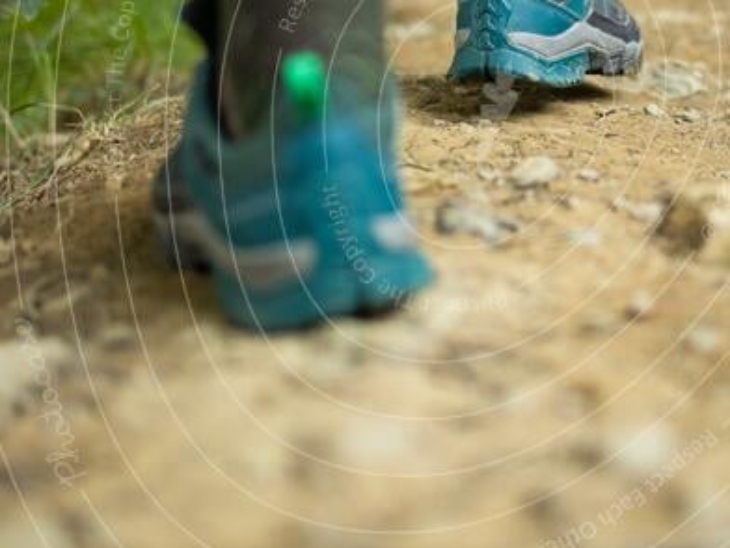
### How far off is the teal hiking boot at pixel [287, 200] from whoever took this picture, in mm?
About 804 millimeters

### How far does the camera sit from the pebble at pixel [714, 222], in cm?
About 90.9 centimeters

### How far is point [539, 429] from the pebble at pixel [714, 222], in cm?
About 17.5 centimeters

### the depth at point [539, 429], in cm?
About 78.2 centimeters

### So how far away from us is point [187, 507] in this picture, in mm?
About 750 millimeters

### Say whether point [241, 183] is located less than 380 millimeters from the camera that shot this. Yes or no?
No

